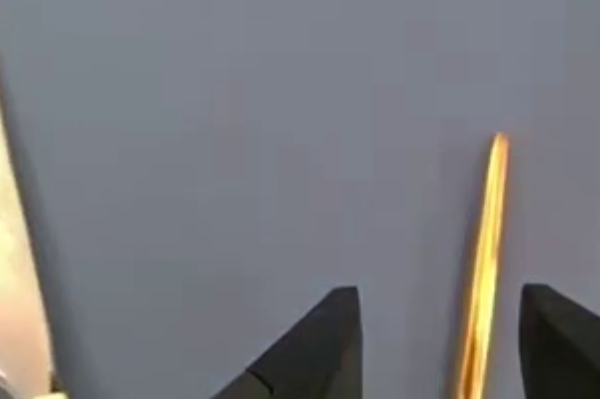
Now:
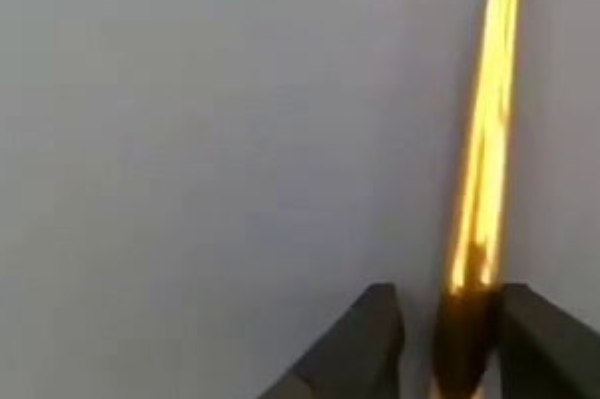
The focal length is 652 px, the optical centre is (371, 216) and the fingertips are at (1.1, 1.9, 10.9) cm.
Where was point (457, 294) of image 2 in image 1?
[461, 376]
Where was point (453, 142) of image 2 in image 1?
[463, 267]
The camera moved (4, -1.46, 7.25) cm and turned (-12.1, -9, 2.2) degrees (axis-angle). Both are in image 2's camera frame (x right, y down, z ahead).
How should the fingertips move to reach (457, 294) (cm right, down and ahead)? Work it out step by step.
Match in image 1: (461, 376)
Lens distortion: small
Corrected for the turn = (461, 376) rotated by (12.1, 9, -2.2) degrees = (568, 232)
Shift in x = 568 − 457 = 111 px
Pixels from centre = 568 − 371 = 197 px
Depth = (focal length × move right − pixels from centre × move ahead) / shift = (652 × 4 − 197 × 7.25) / 111 = (2608 − 1428.25) / 111 = 1179.75 / 111 = 10.6 cm
Right of the camera = (x − centre x) × depth / focal length = (457 − 371) × 10.6 / 652 = 1.4 cm
Down from the camera = (y − centre y) × depth / focal length = (294 − 216) × 10.6 / 652 = 1.3 cm
From the fingertips = (right, down, depth) − fingertips = (1.4, 1.3, 10.6) − (1.1, 1.9, 10.9) = (0.3, -0.6, -0.3) cm
Between the fingers? yes
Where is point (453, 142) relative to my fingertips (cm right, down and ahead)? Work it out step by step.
Match in image 1: (463, 267)
Lens distortion: small
Corrected for the turn = (463, 267) rotated by (12.1, 9, -2.2) degrees = (571, 122)
Shift in x = 571 − 453 = 118 px
Pixels from centre = 571 − 371 = 200 px
Depth = (focal length × move right − pixels from centre × move ahead) / shift = (652 × 4 − 200 × 7.25) / 118 = (2608 − 1450) / 118 = 1158 / 118 = 9.8 cm
Right of the camera = (x − centre x) × depth / focal length = (453 − 371) × 9.8 / 652 = 1.2 cm
Down from the camera = (y − centre y) × depth / focal length = (142 − 216) × 9.8 / 652 = -1.1 cm
From the fingertips = (right, down, depth) − fingertips = (1.2, -1.1, 9.8) − (1.1, 1.9, 10.9) = (0.1, -3.0, -1.1) cm
Between the fingers? no
